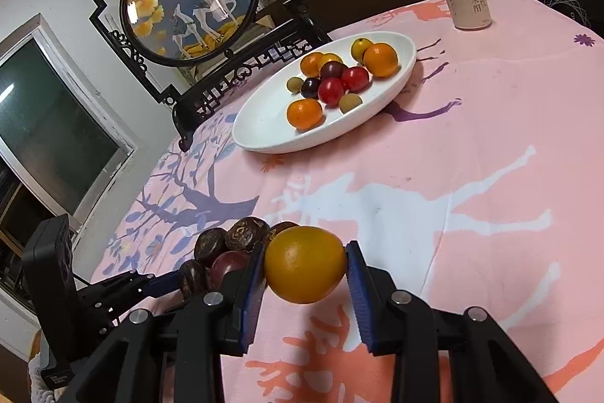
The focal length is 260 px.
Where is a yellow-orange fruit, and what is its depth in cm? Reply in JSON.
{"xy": [304, 263], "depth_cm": 10.7}
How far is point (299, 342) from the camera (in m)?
0.139
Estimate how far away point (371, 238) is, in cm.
16.6
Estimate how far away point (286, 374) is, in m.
0.127
